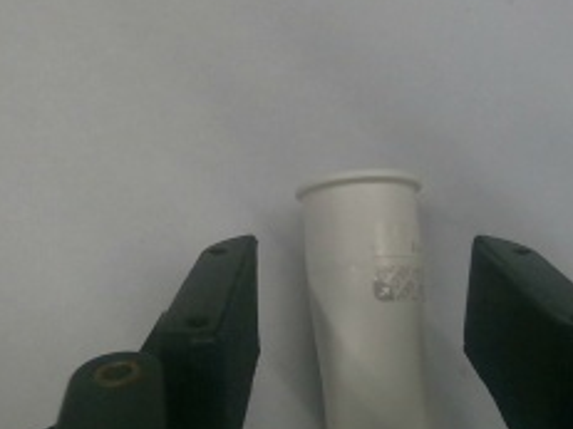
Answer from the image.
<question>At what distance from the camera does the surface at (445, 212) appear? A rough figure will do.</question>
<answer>13 cm.</answer>
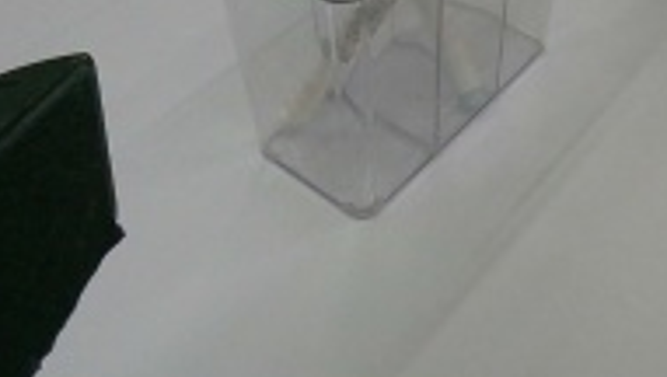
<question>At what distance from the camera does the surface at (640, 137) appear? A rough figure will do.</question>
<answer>29 cm.</answer>
